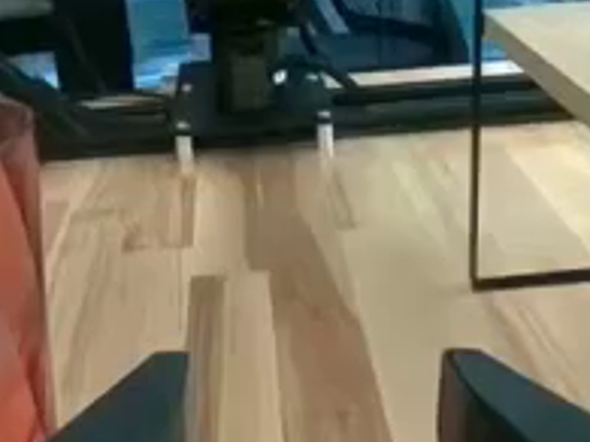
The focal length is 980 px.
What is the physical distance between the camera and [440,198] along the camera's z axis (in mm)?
643

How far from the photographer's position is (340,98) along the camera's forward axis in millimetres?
797

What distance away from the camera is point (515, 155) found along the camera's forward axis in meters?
0.704

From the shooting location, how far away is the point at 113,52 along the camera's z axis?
3.701 feet

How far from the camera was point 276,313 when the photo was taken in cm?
51.5

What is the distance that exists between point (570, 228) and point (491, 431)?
520 mm

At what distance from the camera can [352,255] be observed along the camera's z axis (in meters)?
0.573

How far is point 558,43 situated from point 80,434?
35.0 cm

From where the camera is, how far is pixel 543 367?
45.4 centimetres

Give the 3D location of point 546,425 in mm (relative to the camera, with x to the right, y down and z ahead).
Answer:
(22, 18, 87)

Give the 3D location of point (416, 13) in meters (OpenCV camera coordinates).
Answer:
(0.362, -0.628, 3.013)

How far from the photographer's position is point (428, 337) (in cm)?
48.5

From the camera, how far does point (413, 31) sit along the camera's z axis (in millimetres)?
2996

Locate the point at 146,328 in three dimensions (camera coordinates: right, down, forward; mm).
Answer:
(-77, 55, 505)

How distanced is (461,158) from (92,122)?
0.948ft
